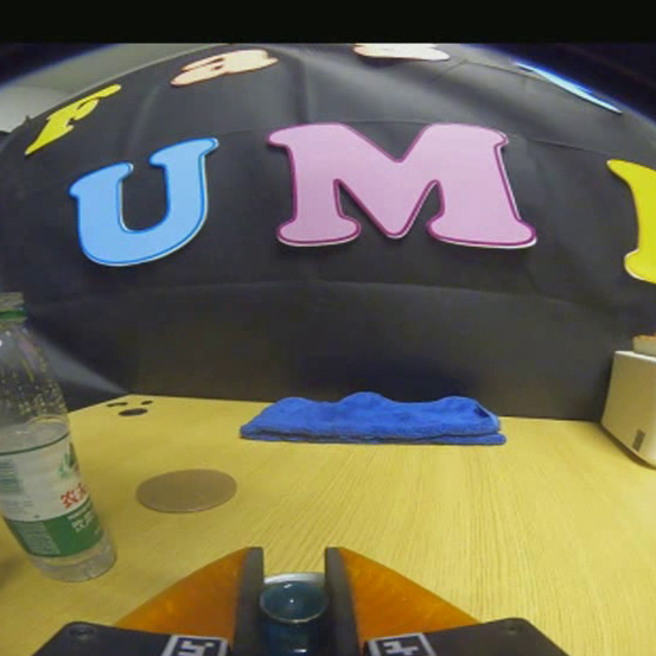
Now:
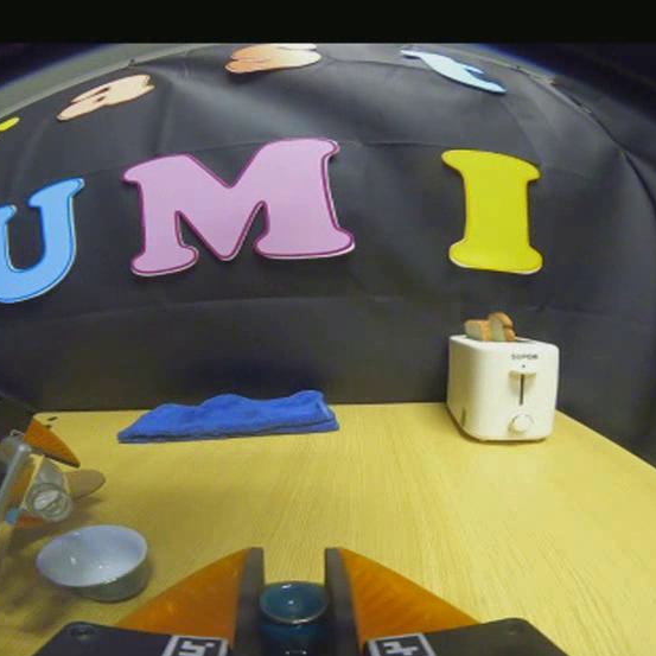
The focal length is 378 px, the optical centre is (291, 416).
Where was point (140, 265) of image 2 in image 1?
[289, 233]
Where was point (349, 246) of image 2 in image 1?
[531, 240]
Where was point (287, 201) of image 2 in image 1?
[462, 184]
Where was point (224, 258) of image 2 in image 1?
[392, 235]
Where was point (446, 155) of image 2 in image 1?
[611, 164]
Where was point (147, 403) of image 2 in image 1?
[270, 395]
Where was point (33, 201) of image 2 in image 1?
[156, 159]
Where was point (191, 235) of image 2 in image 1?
[353, 206]
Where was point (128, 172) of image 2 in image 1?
[274, 135]
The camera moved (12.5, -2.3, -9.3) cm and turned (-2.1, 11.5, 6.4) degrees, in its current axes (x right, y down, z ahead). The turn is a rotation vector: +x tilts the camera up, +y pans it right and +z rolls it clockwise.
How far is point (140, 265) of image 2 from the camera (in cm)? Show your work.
In image 1: (289, 233)
Lens distortion: too large to triangulate
Depth: about 59.3 cm
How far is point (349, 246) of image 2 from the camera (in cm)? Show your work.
In image 1: (531, 240)
Lens distortion: too large to triangulate
Depth: about 55.6 cm
